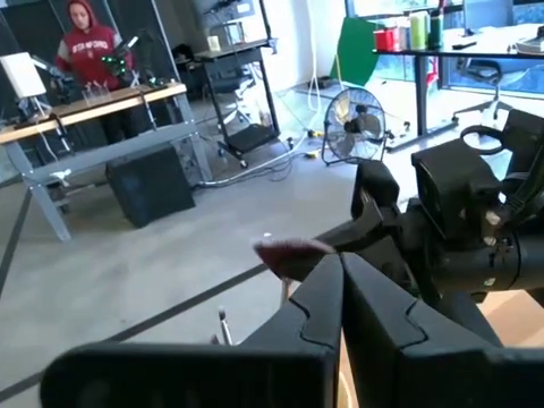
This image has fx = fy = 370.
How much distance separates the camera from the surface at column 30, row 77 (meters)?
2.512
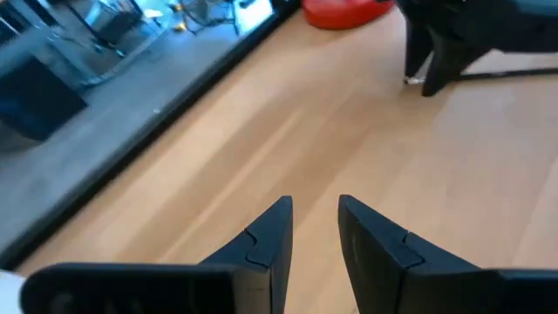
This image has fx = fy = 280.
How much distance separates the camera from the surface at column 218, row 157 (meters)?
0.326
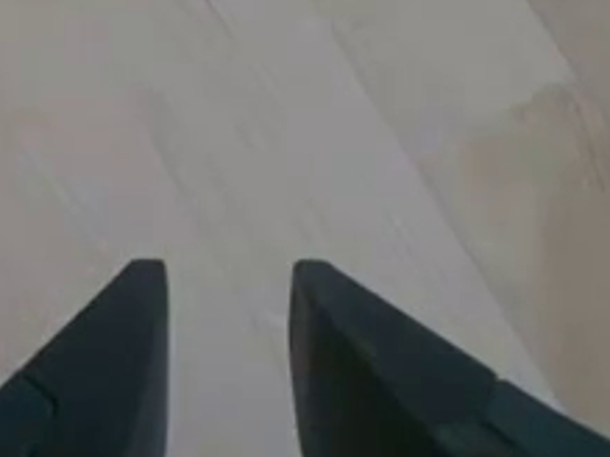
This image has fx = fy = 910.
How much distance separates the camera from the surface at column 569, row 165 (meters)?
0.213
